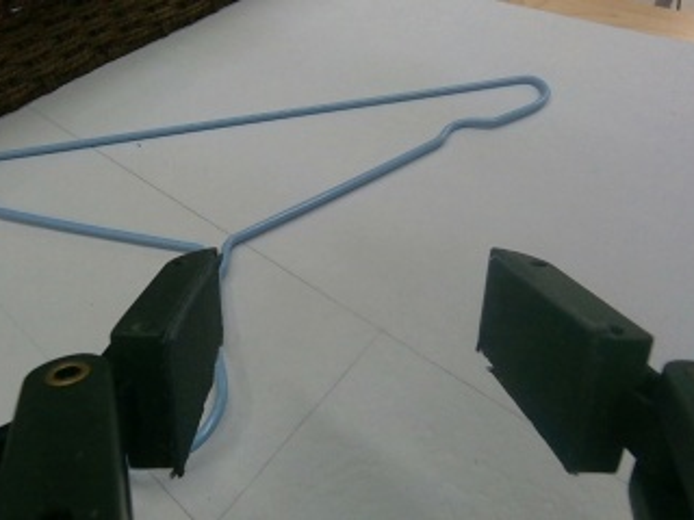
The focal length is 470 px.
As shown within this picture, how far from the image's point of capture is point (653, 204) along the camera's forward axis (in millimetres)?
227

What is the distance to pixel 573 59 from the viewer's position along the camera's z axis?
1.029 feet

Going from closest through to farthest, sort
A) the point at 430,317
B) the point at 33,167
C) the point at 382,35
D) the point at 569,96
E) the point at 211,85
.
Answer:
the point at 430,317, the point at 33,167, the point at 569,96, the point at 211,85, the point at 382,35

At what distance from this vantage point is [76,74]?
12.45 inches

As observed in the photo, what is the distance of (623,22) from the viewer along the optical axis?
387mm

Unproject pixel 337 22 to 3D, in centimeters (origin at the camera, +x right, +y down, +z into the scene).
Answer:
(-0.8, -18.2, 36.0)

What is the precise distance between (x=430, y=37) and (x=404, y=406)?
0.274 metres

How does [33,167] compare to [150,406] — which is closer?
[150,406]

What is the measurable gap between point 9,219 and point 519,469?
0.844 feet

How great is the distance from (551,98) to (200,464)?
269mm

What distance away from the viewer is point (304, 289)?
0.199m

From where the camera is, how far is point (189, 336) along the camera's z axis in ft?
0.248

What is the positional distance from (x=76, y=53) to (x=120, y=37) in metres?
0.034

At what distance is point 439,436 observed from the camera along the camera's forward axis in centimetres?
15.9

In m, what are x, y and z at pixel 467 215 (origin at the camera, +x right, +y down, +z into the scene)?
(0.055, -0.021, 0.225)

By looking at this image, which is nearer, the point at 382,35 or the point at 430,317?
the point at 430,317

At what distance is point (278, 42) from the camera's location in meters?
0.343

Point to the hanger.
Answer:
(285,115)
